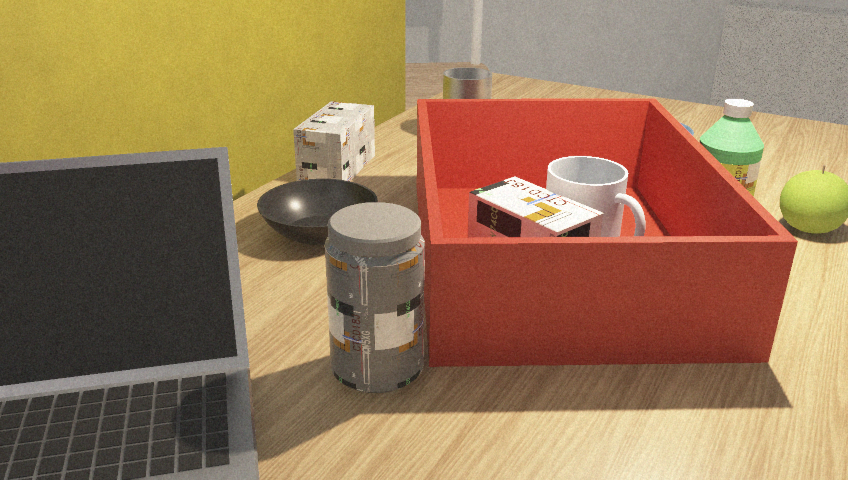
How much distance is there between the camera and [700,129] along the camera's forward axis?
4.210ft

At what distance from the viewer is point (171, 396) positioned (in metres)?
0.640

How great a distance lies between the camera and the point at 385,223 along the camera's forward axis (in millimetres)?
629

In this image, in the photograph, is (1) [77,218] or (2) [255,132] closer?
(1) [77,218]

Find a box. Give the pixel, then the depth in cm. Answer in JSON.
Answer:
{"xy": [335, 142], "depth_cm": 102.5}

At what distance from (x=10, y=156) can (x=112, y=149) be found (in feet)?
0.480

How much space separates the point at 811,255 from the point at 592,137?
0.292 meters

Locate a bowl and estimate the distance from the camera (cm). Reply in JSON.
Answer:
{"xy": [309, 206], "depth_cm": 97.1}

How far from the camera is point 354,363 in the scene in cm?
65.1

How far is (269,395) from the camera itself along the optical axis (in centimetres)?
66.4

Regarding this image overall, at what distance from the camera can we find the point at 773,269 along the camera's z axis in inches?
26.38

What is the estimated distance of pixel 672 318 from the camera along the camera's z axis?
68.8 centimetres

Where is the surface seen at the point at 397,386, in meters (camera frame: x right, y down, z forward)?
(-0.022, 0.120, 0.663)

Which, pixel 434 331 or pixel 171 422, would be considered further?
pixel 434 331

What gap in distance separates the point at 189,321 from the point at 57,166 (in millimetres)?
162

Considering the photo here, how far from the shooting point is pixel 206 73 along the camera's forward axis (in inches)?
46.33

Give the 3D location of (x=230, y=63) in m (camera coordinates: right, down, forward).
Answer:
(-0.292, -0.266, 1.217)

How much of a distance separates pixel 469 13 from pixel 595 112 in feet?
7.410

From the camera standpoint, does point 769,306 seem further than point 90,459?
Yes
